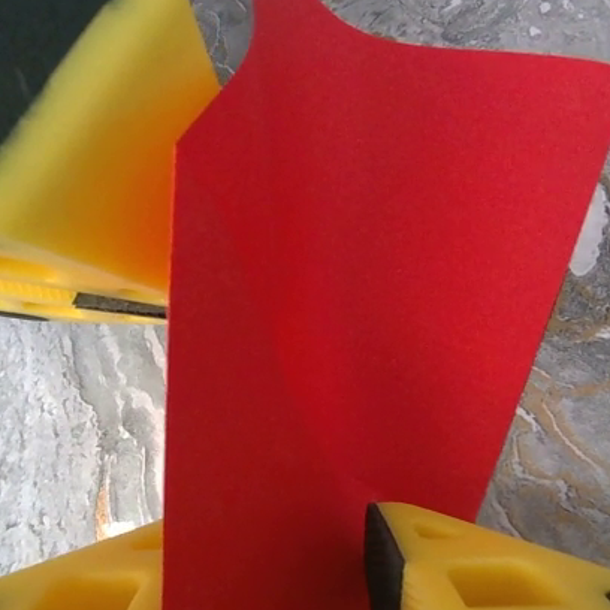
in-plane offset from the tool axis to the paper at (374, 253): 1.7 centimeters to the right and 3.1 centimeters up
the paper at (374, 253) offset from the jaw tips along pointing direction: 4.6 centimeters
